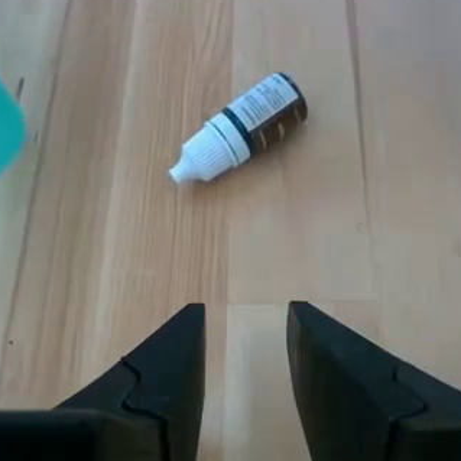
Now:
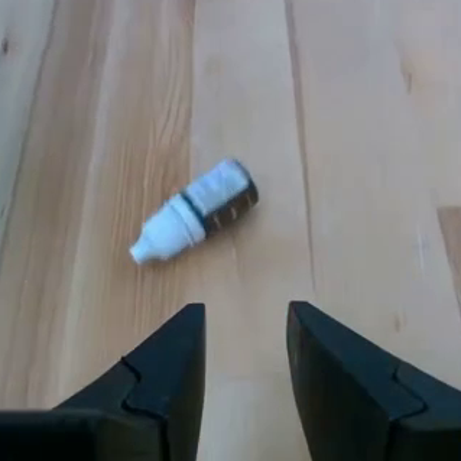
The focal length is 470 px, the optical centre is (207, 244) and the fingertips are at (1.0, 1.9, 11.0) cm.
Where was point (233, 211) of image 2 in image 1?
[280, 129]
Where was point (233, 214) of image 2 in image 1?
[280, 132]
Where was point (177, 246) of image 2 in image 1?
[219, 166]
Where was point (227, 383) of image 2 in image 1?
[269, 307]
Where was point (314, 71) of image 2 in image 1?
out of view
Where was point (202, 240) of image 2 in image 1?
[247, 160]
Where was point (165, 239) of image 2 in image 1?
[207, 159]
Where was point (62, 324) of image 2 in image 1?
[100, 247]
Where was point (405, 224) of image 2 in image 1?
out of view
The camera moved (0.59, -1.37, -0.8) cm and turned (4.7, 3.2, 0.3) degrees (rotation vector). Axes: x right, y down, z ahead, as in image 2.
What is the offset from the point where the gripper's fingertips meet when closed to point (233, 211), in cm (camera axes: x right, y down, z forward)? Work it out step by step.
Same point in image 1: (280, 129)
Lens distortion: small
Corrected for the turn = (280, 129) rotated by (-4.7, -3.2, -0.3) degrees = (252, 170)
Disparity in y = 170 - 211 = -41 px
Pixels from centre = 170 - 244 = -74 px
Depth = (focal length · move down - pixels from centre · move ahead) / disparity = (470 · (-1.37) - (-74) · (-0.8)) / (-41) = (-643.9 - 59.2) / (-41) = -703.1 / (-41) = 17.1 cm
Right of the camera = (x - centre x) · depth / focal length = (233 - 207) · 17.1 / 470 = 0.9 cm
Down from the camera = (y - centre y) · depth / focal length = (211 - 244) · 17.1 / 470 = -1.2 cm
From the fingertips = (right, down, depth) - fingertips = (0.9, -1.2, 17.1) - (1.0, 1.9, 11.0) = (-0.1, -3.1, 6.1) cm
Would the fingertips close on that exact spot? no
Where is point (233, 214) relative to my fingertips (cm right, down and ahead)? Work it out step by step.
Same point in image 1: (280, 132)
Lens distortion: small
Corrected for the turn = (280, 132) rotated by (-4.7, -3.2, -0.3) degrees = (252, 172)
Disparity in y = 172 - 214 = -42 px
Pixels from centre = 172 - 244 = -72 px
Depth = (focal length · move down - pixels from centre · move ahead) / disparity = (470 · (-1.37) - (-72) · (-0.8)) / (-42) = (-643.9 - 57.6) / (-42) = -701.5 / (-42) = 16.7 cm
Right of the camera = (x - centre x) · depth / focal length = (233 - 207) · 16.7 / 470 = 0.9 cm
Down from the camera = (y - centre y) · depth / focal length = (214 - 244) · 16.7 / 470 = -1.1 cm
From the fingertips = (right, down, depth) - fingertips = (0.9, -1.1, 16.7) - (1.0, 1.9, 11.0) = (-0.1, -3.0, 5.7) cm
Would the fingertips close on that exact spot? no
